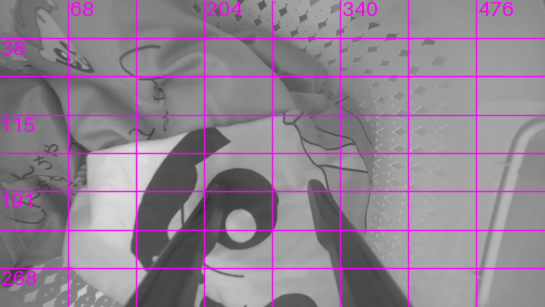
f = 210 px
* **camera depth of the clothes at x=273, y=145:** 9.6 centimeters
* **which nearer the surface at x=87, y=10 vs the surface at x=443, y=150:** the surface at x=87, y=10
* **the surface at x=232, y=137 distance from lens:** 9.0 centimeters
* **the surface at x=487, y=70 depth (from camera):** 8.9 centimeters
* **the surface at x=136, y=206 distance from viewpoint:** 9.2 centimeters
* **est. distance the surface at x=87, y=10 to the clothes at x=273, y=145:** 8.3 centimeters
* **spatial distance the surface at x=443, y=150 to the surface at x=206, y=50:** 13.0 centimeters
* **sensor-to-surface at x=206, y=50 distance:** 8.6 centimeters
